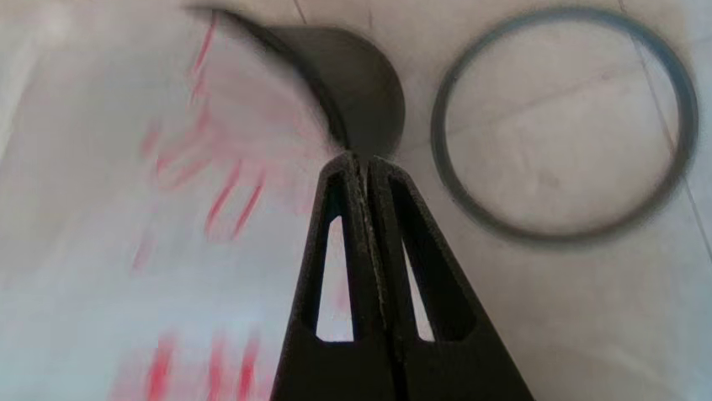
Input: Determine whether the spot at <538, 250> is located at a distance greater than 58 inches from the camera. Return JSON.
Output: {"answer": false}
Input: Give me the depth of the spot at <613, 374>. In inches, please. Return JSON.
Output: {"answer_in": 25.3}
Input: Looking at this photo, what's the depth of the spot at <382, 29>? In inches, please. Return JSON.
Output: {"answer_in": 23.4}
